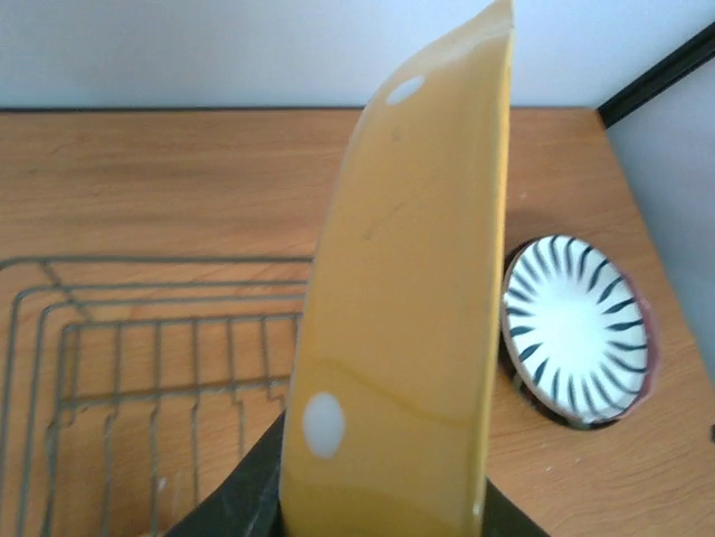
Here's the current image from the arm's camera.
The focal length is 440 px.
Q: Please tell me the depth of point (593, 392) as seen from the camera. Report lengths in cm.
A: 45.9 cm
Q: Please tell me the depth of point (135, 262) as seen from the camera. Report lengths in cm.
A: 38.6 cm
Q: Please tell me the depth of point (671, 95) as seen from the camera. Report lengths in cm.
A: 62.7 cm
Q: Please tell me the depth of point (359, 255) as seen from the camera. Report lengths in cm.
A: 7.0 cm
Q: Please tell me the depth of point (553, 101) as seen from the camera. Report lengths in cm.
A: 64.4 cm
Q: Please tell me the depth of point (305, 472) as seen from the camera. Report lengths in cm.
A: 6.5 cm
